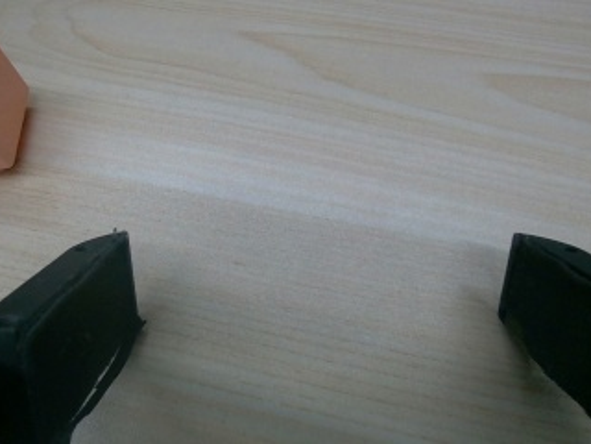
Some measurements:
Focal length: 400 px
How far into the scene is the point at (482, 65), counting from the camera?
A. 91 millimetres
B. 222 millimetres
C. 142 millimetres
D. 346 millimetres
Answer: C
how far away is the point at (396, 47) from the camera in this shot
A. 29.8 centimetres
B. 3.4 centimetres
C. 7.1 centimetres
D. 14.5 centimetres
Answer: D
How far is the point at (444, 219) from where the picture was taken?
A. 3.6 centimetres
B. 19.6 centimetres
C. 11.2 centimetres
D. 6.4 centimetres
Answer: C
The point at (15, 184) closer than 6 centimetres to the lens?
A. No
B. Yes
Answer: A
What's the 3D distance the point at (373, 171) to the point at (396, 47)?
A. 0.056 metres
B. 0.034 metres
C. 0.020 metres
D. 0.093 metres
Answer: A
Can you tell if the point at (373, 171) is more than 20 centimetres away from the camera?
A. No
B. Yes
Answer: A
